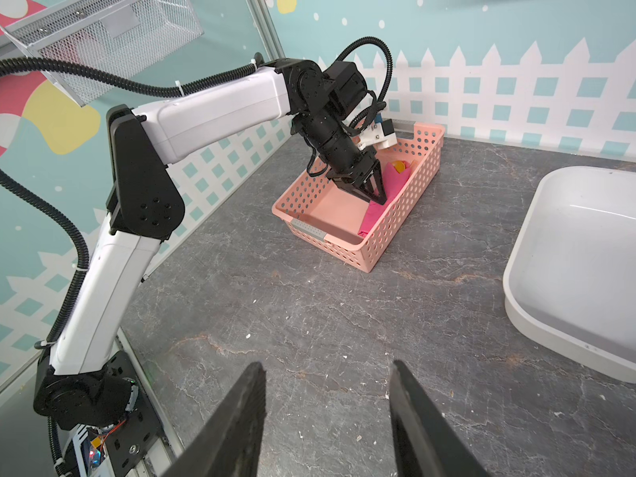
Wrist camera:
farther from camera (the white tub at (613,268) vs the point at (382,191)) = The point at (382,191).
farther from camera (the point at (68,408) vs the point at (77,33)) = The point at (77,33).
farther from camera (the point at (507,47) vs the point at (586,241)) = The point at (507,47).
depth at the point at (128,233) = 0.32 metres.
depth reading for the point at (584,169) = 0.35 metres.
